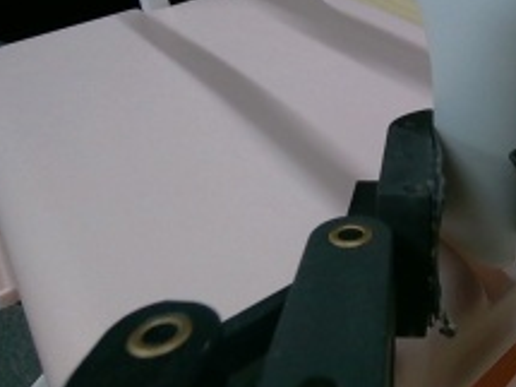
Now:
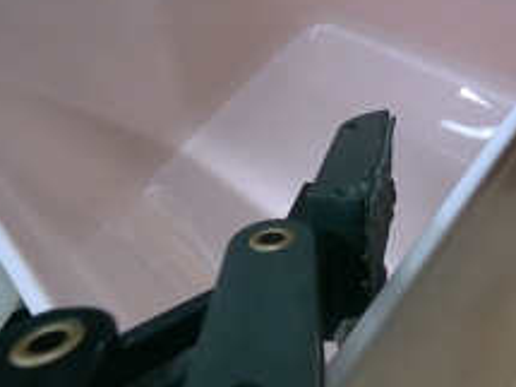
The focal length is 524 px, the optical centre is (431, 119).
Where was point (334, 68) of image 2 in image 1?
hidden
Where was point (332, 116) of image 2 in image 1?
hidden
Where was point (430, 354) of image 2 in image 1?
out of view
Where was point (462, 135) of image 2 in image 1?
hidden
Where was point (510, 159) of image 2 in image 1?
on the gripper
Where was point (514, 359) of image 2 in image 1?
out of view
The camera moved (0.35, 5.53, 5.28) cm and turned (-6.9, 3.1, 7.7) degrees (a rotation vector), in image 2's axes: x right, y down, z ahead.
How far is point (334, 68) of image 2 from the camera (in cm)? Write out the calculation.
Same point in image 1: hidden, so can't triangulate
Estimated depth ≈ 28.9 cm
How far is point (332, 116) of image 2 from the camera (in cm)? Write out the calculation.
Same point in image 1: hidden, so can't triangulate
Estimated depth ≈ 26.8 cm
